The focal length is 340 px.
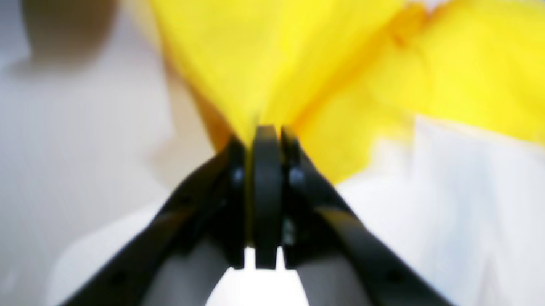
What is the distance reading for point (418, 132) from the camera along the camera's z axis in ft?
1.51

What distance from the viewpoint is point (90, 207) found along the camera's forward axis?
0.24 metres

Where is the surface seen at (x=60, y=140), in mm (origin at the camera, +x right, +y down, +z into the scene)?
(-152, -9, 234)

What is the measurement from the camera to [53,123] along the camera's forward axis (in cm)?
23.3

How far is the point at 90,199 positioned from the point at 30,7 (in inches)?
5.69

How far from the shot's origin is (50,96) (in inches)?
9.26

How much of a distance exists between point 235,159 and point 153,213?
0.19m

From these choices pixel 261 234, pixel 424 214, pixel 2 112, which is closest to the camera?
pixel 261 234

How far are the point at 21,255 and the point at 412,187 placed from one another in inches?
16.58

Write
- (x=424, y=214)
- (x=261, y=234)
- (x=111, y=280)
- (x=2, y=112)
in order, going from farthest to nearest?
(x=424, y=214), (x=2, y=112), (x=261, y=234), (x=111, y=280)

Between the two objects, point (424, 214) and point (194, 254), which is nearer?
point (194, 254)

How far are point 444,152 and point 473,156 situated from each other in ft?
0.23

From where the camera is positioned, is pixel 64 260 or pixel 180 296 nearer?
pixel 180 296

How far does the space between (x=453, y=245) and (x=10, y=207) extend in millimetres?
516

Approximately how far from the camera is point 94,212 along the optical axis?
9.43 inches

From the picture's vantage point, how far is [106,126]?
0.25m

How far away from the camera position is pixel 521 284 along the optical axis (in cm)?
56.5

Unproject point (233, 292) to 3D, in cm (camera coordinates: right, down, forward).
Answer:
(-3.6, 12.8, 30.1)

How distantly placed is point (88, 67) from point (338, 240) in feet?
0.82

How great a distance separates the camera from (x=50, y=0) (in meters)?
0.24

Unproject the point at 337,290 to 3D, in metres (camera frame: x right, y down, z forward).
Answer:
(0.014, 0.030, 0.072)

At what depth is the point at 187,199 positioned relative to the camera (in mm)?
86

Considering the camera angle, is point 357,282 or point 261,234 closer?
point 357,282
